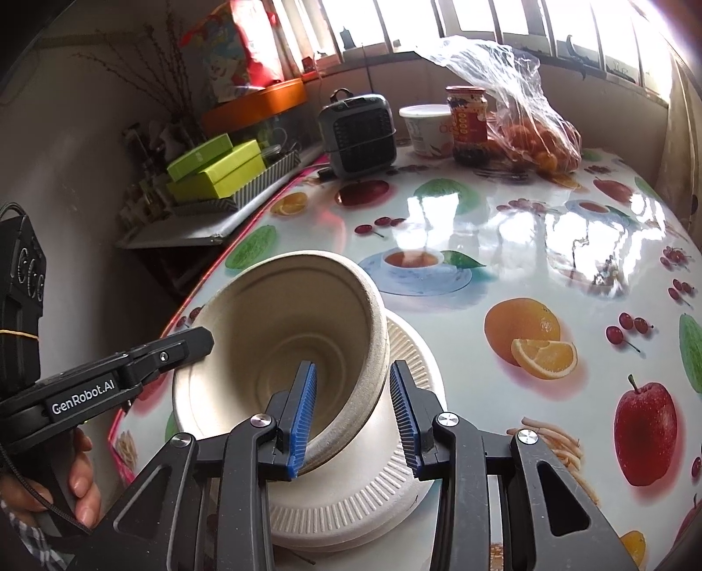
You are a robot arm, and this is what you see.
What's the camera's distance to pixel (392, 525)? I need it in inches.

4.1 in.

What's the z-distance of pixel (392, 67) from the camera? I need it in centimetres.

49.1 cm.

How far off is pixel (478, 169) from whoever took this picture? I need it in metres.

0.363 m.

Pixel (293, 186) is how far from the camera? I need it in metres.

0.462 m.

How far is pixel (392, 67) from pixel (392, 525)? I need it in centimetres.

80.6 cm.

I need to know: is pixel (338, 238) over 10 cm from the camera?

Yep.

